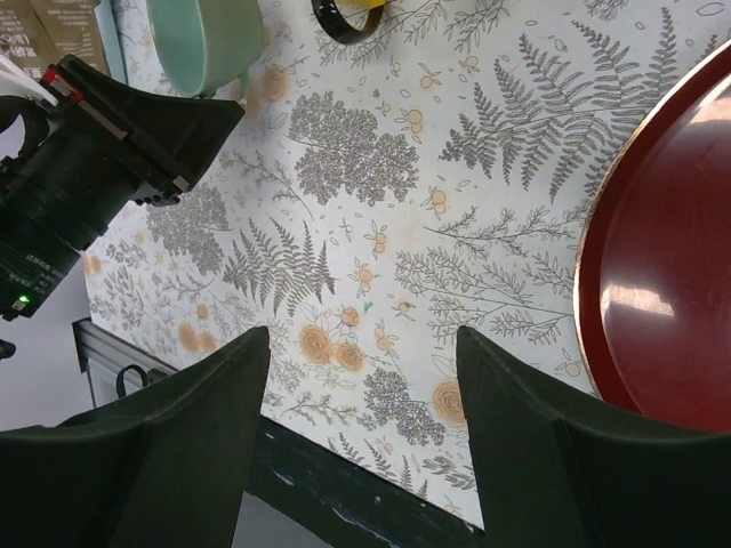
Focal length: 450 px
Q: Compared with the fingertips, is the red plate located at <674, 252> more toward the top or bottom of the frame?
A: Top.
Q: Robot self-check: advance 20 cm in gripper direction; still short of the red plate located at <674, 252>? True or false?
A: False.
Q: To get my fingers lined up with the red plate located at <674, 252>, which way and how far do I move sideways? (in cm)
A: Right by 17.4 cm.
